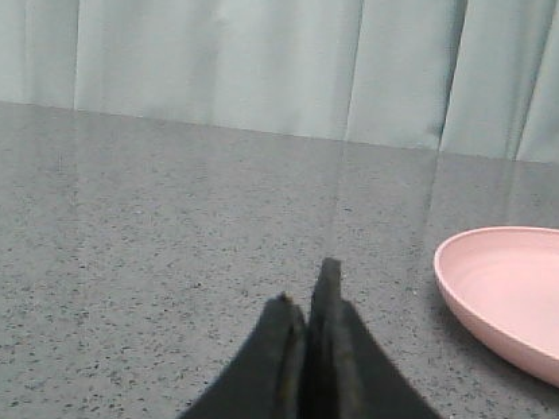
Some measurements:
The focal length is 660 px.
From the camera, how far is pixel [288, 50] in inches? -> Approx. 29.5 in
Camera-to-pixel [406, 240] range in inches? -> Approx. 19.1 in
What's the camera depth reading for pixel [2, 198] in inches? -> Approx. 19.2 in
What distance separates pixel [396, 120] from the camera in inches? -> Approx. 30.4 in
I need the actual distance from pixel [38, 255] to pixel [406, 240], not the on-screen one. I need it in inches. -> Approx. 9.9 in
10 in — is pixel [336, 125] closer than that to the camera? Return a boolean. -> False
